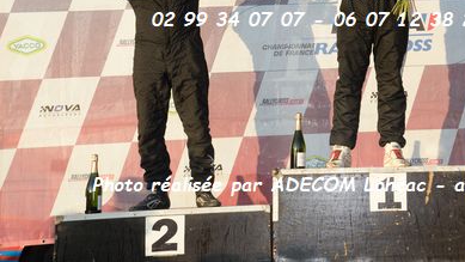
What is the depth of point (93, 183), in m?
5.93
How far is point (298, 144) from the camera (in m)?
5.98
